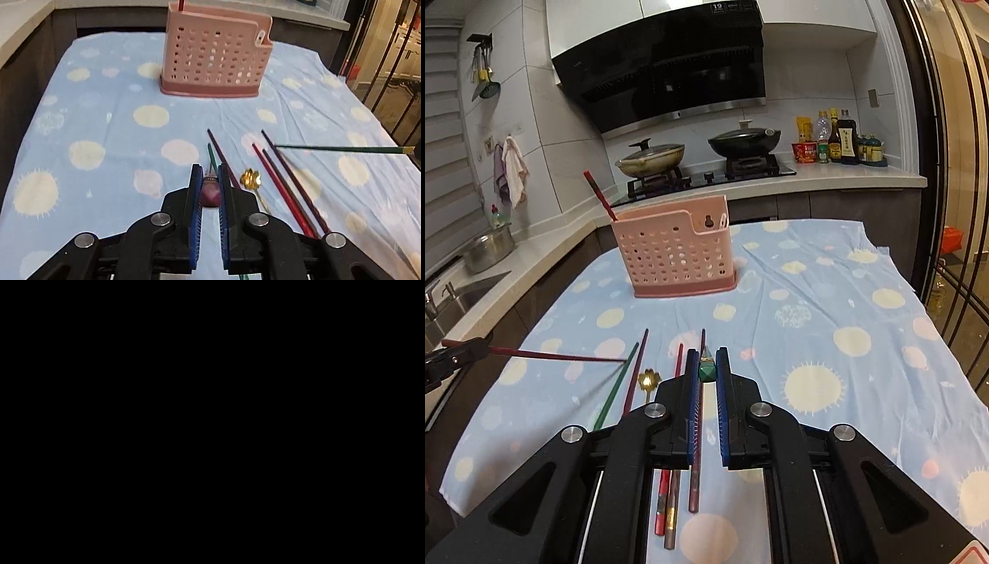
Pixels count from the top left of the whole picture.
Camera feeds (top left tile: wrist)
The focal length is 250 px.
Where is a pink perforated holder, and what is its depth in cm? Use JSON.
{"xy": [215, 54], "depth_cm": 39.2}
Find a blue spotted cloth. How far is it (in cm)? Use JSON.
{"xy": [112, 135], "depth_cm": 32.0}
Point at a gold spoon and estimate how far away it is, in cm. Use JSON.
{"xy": [249, 178], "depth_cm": 29.5}
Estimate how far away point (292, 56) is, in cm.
67.1
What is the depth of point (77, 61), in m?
0.455
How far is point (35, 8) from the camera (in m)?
0.565
